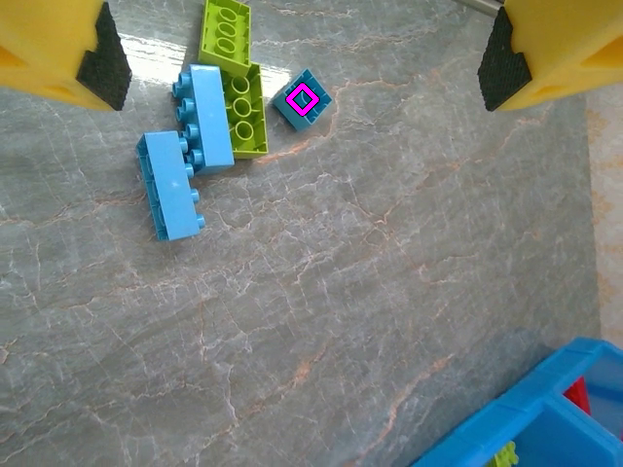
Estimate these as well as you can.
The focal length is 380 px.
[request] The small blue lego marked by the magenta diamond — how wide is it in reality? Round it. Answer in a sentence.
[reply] I'd estimate 4 centimetres.
